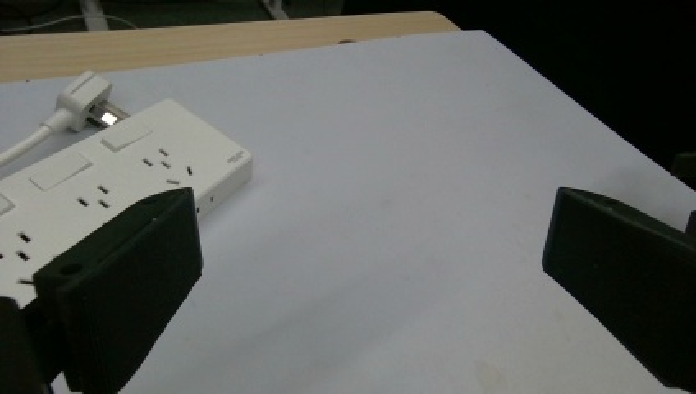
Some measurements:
Which is further into the scene, point (230, 265) or point (302, 156)?

Point (302, 156)

What's the depth of the power strip near (123, 179) in this frame in centimetres? Roughly is fine.

Approx. 22cm

